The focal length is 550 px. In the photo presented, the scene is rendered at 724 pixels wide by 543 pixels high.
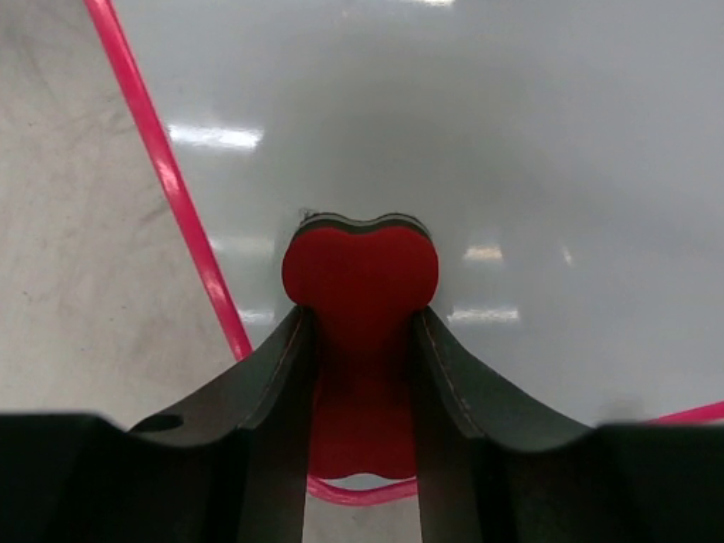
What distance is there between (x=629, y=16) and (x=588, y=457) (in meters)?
0.143

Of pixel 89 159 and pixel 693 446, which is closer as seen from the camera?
pixel 693 446

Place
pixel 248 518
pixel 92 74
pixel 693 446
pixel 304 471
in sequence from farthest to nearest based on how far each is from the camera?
pixel 92 74 → pixel 304 471 → pixel 248 518 → pixel 693 446

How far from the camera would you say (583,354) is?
16.2 centimetres

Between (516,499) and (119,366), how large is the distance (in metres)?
0.215

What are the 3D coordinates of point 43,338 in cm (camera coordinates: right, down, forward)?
(-13.8, 2.9, 24.0)

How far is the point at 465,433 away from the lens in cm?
6.9

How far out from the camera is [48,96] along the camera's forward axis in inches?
10.88

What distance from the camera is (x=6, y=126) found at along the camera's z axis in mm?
275

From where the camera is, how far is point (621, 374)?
163 mm

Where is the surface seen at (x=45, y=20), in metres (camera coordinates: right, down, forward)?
(-0.170, -0.135, 0.291)

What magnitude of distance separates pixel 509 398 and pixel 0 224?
0.861ft

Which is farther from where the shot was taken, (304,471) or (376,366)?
(376,366)

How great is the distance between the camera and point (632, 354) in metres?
0.162

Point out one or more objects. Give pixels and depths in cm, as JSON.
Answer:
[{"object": "red eraser", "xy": [361, 272], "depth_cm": 14.2}]

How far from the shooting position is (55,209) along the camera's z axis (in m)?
0.257

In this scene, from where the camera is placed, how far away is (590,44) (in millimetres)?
144
